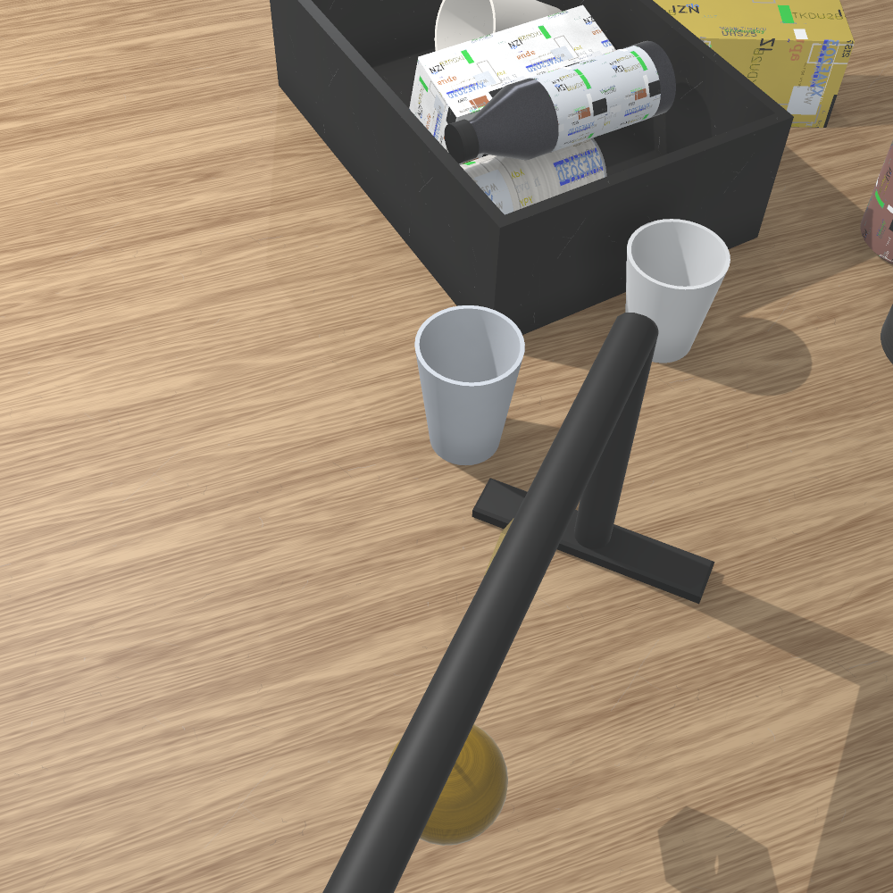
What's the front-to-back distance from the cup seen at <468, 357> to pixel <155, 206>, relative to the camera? Estimated 17.1cm.
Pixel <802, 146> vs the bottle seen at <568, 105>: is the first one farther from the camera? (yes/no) yes
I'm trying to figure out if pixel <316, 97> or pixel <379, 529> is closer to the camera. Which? Closer: pixel <379, 529>
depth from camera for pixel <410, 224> Roughly 94.5cm from the viewpoint.
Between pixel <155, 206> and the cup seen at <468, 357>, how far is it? They're about 34.0cm apart.
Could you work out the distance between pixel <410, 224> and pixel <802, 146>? Best guess: 37.8cm.
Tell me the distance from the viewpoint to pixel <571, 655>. It's 73.9cm away.
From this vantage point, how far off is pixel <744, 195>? About 92.9cm from the camera.
